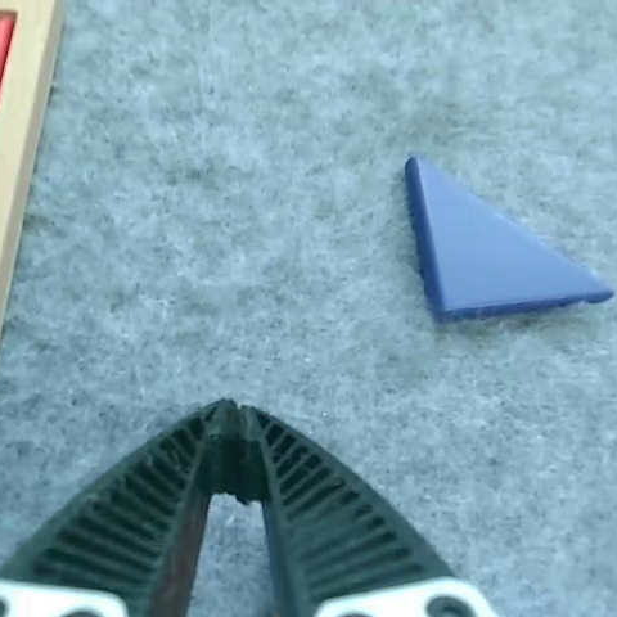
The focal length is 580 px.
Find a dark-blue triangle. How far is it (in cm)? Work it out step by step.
Pixel: (483, 264)
Edges: (449, 319), (514, 223)
Size in pixels = √((514 - 449)² + (319 - 223)²) = 116 px
Physical size ≈ 3.3 cm
Distance from the camera = focal length · physical size / size in pixels = 580 · 3.3 / 116 = 16.5 cm
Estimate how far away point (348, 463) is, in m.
0.15
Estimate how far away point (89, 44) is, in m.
0.17
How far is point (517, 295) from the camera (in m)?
0.15
